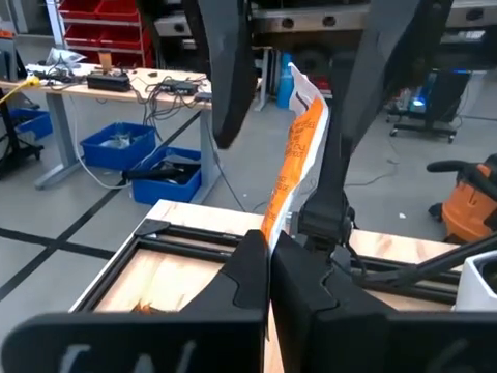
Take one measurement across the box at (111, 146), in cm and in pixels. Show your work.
Actual span: about 60.0 cm
Opposite edges: (82, 146), (154, 146)
Span in the image = 154 - 82 = 72 px
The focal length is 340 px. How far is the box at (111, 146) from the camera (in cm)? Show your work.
Depth = focal length * actual span / span in the image = 340 * 60.0 / 72 = 283.3 cm
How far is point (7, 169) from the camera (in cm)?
277.0
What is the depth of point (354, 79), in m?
0.12
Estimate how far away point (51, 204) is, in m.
2.41
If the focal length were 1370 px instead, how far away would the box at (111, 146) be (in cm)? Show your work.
Depth = focal length * actual span / span in the image = 1370 * 60.0 / 72 = 1141.7 cm
